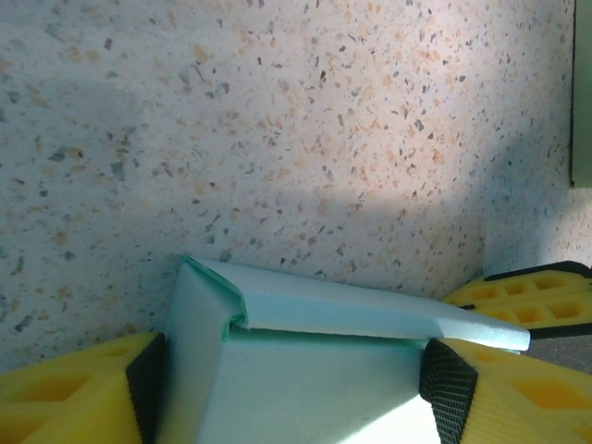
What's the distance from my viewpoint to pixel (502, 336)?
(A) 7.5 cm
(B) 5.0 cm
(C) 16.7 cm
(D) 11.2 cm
(D) 11.2 cm
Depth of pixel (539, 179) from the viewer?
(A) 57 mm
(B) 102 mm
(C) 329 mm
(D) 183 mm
(D) 183 mm
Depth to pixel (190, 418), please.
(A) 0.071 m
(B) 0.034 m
(A) 0.071 m
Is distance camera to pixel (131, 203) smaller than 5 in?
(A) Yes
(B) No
(A) Yes
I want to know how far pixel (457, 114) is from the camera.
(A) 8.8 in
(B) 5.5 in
(B) 5.5 in
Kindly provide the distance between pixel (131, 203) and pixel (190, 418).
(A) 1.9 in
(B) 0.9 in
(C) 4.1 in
(A) 1.9 in
